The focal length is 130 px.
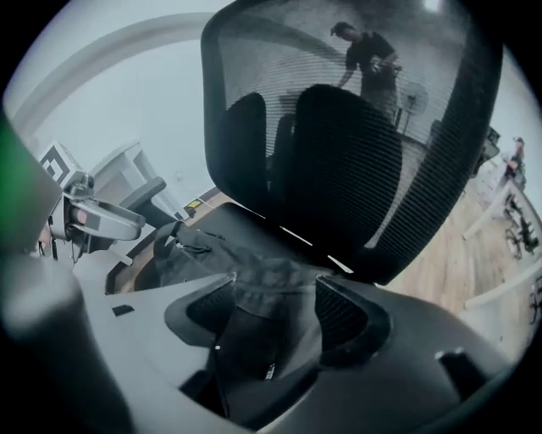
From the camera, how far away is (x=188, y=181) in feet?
3.013

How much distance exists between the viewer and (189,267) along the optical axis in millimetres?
240

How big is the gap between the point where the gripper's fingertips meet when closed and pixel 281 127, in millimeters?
175

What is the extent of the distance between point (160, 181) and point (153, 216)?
105mm

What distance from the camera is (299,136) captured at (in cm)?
14.2

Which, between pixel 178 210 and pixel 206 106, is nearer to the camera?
pixel 206 106

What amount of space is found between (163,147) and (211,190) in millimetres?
532

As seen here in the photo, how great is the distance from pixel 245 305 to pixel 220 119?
1.145 feet

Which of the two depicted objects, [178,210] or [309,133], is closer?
[309,133]

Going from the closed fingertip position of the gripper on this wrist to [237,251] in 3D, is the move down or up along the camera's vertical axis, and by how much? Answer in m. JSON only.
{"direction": "down", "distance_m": 0.029}

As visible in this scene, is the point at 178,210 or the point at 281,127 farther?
the point at 178,210

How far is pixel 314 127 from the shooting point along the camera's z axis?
125 mm

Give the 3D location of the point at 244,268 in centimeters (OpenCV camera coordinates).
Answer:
(-5.7, 11.0, 24.7)

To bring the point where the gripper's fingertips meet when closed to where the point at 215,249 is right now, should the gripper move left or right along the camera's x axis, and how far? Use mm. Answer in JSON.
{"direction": "left", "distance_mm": 123}

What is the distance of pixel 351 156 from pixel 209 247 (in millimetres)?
310

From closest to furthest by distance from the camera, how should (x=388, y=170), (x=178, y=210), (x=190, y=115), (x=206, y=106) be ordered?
(x=388, y=170) < (x=206, y=106) < (x=190, y=115) < (x=178, y=210)

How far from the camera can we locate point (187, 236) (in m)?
0.276

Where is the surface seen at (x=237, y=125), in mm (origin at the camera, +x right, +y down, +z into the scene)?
(-59, -153, 189)

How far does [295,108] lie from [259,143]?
7.9 cm

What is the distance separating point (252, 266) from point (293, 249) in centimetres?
9.6

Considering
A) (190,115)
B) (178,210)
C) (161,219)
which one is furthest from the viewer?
(178,210)

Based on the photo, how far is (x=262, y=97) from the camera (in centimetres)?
13.6

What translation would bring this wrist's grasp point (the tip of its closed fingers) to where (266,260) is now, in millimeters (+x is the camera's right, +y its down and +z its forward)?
(-5, 41, 145)

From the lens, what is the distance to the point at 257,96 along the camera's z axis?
0.140 meters

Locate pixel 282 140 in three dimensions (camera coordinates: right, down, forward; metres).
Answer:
(0.014, -0.102, 0.160)

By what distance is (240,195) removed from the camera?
296 millimetres

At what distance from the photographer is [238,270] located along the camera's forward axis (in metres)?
0.243
